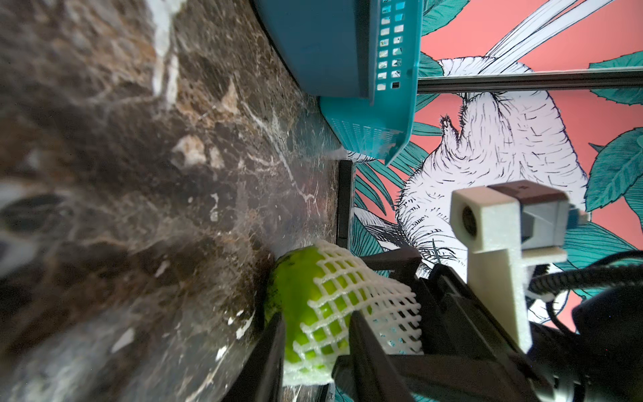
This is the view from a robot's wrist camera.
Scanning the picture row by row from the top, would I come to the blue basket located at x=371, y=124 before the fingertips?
Yes.
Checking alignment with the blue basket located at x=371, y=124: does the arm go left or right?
Right.
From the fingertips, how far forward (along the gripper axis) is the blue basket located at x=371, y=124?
Approx. 20.2 cm.
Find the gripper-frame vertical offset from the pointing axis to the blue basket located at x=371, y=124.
Up by 3.9 cm.
